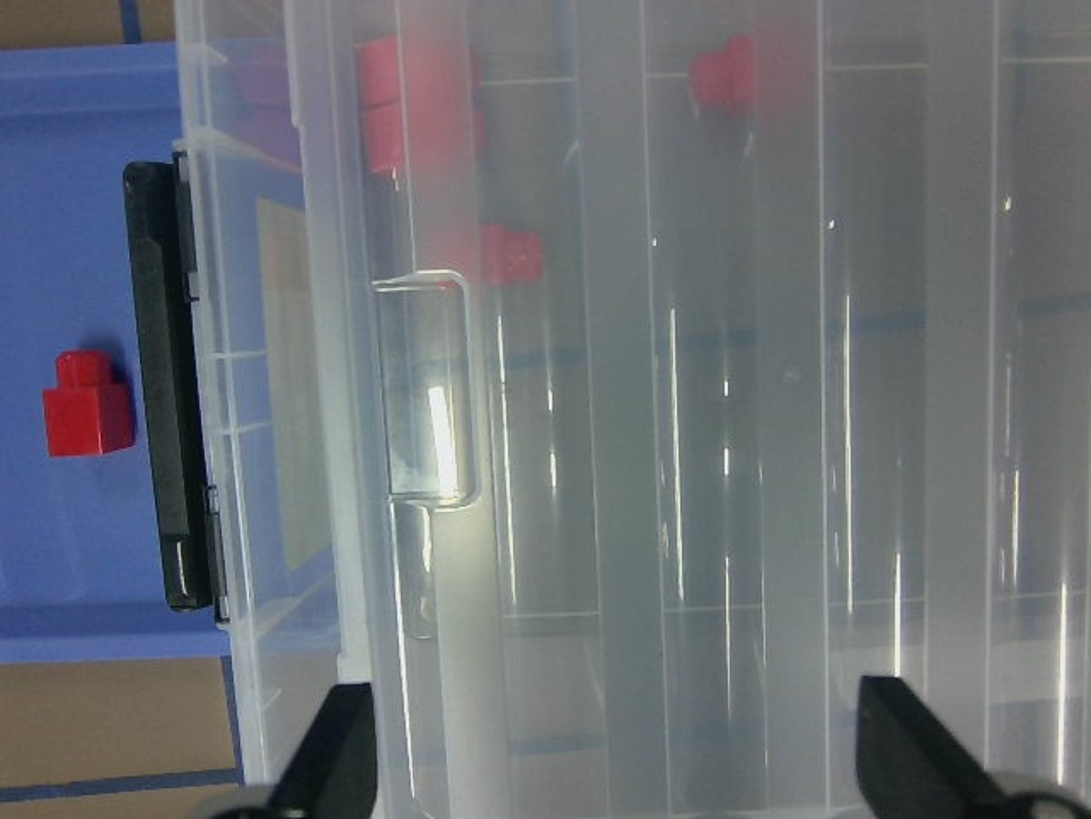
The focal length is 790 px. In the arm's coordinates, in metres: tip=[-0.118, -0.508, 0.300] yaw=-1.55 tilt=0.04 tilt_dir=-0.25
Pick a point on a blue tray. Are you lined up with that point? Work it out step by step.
Blue tray: pixel (69, 222)
Going straight down, the gripper lands at: (570, 471)
Offset right in the picture ~ -0.280 m
Offset up in the picture ~ 0.149 m
Picture right, in the arm's axes = (cos(yaw), sin(yaw)) = (cos(-1.55), sin(-1.55)) = (0.021, -1.000)
Picture up, in the arm's axes = (-sin(yaw), cos(yaw)) = (1.000, 0.021)
Move = offset right * picture right + offset up * picture up = -0.280 * (0.021, -1.000) + 0.149 * (1.000, 0.021) = (0.143, 0.283) m
Target = tip + move = (-0.118, -0.508) + (0.143, 0.283) = (0.025, -0.225) m
Distance to move = sqrt(0.143**2 + 0.283**2) = 0.317 m
Lined up (within 0.02 m)? 0.317 >= 0.02, so no
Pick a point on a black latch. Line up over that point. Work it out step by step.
Black latch: pixel (171, 394)
Going straight down, the gripper lands at: (570, 471)
Offset right in the picture ~ -0.159 m
Offset up in the picture ~ 0.056 m
Picture right, in the arm's axes = (cos(yaw), sin(yaw)) = (cos(-1.55), sin(-1.55)) = (0.021, -1.000)
Picture up, in the arm's axes = (-sin(yaw), cos(yaw)) = (1.000, 0.021)
Move = offset right * picture right + offset up * picture up = -0.159 * (0.021, -1.000) + 0.056 * (1.000, 0.021) = (0.053, 0.160) m
Target = tip + move = (-0.118, -0.508) + (0.053, 0.160) = (-0.065, -0.348) m
Distance to move = sqrt(0.053**2 + 0.160**2) = 0.169 m
Lined up before the move (within 0.02 m)? 0.169 >= 0.02, so no
